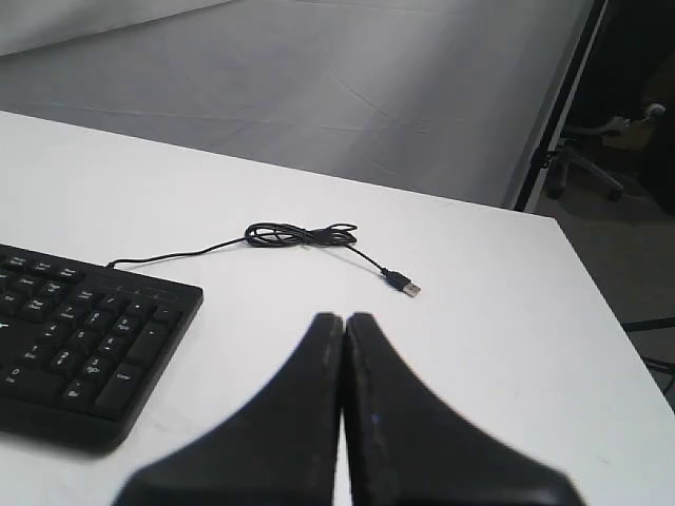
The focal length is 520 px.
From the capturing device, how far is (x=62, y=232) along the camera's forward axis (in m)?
0.471

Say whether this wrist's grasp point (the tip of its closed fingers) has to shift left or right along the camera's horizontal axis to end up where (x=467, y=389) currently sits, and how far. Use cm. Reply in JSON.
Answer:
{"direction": "right", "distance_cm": 9.7}

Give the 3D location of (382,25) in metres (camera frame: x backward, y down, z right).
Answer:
(-1.004, -0.396, 0.088)

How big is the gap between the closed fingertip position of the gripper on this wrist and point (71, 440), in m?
0.239

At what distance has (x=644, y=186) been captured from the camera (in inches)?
98.80

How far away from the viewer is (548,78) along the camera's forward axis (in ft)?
3.362

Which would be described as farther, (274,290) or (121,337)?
(274,290)

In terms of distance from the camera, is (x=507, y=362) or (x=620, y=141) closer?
(x=507, y=362)

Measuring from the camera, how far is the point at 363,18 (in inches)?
39.41

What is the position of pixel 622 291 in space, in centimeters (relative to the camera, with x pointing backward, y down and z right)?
(-179.8, 20.5, 98.0)

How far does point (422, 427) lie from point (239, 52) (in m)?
1.081

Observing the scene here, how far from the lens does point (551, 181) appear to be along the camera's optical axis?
246.9cm

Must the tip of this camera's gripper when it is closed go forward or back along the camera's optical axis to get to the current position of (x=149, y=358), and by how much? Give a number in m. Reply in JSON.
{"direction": "forward", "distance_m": 0.215}

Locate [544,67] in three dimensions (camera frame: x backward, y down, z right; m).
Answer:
(-1.017, -0.318, 0.404)

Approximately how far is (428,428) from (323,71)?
1.049 metres

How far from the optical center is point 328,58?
1043mm

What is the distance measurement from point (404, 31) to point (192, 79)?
0.446m

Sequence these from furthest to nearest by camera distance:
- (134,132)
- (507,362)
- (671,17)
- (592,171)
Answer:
1. (592,171)
2. (671,17)
3. (134,132)
4. (507,362)

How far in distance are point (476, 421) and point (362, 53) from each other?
2.706 ft

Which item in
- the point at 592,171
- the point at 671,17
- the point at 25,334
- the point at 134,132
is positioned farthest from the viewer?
the point at 592,171

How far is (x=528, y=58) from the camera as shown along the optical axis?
3.315ft

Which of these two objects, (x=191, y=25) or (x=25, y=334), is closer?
(x=25, y=334)

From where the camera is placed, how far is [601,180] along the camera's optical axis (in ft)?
8.210

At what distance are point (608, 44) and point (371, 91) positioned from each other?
63.13 inches

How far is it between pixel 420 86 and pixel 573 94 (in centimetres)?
29.5

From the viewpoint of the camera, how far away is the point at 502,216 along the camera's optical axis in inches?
26.43

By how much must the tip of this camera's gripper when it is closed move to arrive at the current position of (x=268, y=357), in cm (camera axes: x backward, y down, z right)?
(-26.2, 5.9, -5.2)
